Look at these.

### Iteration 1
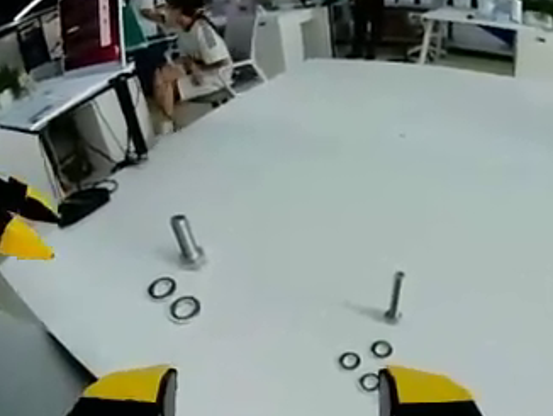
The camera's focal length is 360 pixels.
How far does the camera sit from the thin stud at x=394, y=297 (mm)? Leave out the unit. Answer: 296
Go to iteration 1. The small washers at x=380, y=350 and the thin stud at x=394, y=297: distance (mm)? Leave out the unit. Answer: 48
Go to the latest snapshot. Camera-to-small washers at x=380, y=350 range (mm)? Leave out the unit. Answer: 286

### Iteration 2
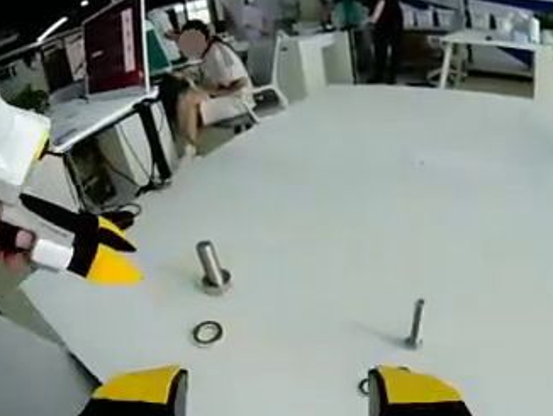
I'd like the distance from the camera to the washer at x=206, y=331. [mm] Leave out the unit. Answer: 363

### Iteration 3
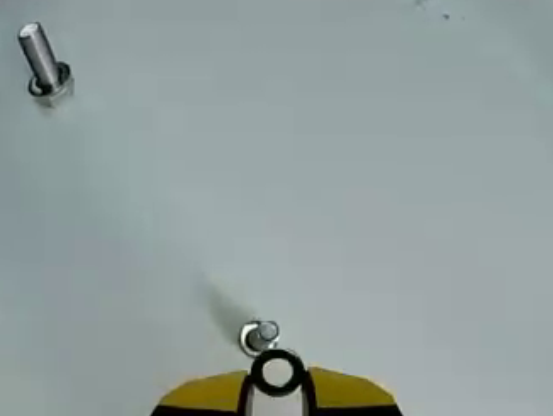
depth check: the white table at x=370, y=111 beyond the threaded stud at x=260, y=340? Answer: yes
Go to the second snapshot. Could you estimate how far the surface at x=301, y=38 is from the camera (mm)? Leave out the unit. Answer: 3799
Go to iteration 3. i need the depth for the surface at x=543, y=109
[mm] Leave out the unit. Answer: 324
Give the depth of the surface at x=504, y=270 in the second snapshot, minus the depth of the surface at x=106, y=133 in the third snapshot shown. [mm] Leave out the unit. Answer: 129
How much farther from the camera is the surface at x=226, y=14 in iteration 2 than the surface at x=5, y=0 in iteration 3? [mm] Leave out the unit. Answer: 5802
